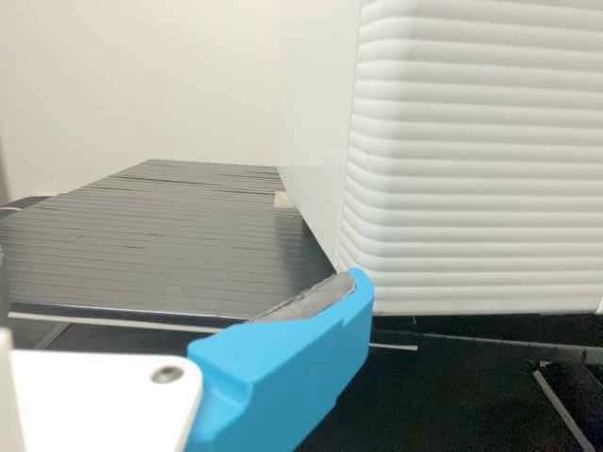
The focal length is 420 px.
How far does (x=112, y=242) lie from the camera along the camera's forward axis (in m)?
0.411

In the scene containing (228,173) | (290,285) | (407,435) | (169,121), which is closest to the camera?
(290,285)

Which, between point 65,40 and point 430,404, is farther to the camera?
point 65,40

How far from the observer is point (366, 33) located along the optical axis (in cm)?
18.8

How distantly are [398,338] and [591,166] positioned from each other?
14.8 cm

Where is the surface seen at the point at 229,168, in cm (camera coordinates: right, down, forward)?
(-14.8, -11.8, 87.3)

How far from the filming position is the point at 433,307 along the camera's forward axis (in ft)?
0.680

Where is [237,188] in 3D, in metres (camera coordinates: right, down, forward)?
(-0.102, -0.059, 0.683)

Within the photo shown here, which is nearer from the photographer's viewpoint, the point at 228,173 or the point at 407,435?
the point at 407,435

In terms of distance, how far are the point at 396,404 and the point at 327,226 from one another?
266 millimetres

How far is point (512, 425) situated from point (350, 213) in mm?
340

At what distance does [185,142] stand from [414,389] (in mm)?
757

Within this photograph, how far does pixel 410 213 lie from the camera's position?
19.3 cm

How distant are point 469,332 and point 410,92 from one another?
17.3 centimetres

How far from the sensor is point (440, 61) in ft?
0.563

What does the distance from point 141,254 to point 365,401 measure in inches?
10.60

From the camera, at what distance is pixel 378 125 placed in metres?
0.185

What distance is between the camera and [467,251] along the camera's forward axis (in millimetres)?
201

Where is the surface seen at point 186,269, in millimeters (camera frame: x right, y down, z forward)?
(-96, 37, 355)

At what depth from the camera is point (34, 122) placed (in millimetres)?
999

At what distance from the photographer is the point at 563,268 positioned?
211 millimetres

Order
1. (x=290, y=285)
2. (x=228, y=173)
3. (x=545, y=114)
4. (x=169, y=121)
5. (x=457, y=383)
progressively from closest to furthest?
(x=545, y=114)
(x=290, y=285)
(x=457, y=383)
(x=228, y=173)
(x=169, y=121)
